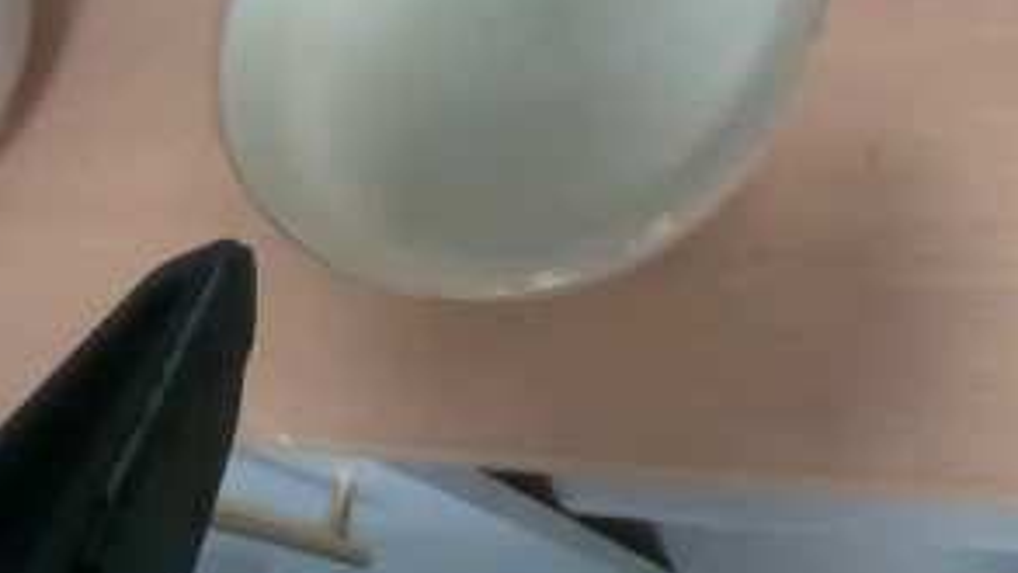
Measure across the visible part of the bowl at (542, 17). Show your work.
Physical size: about 13.6 cm
Edge pixels: (227, 17), (818, 17)
Size in pixels = 818 - 227 = 591 px
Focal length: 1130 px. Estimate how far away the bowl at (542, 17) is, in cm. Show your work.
Distance = focal length * physical size / size in pixels = 1130 * 13.6 / 591 = 26.0 cm
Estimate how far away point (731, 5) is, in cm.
25.6
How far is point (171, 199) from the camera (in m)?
0.271
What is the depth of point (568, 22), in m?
0.265
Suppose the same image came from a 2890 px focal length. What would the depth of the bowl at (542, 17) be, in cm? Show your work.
Distance = focal length * physical size / size in pixels = 2890 * 13.6 / 591 = 66.5 cm
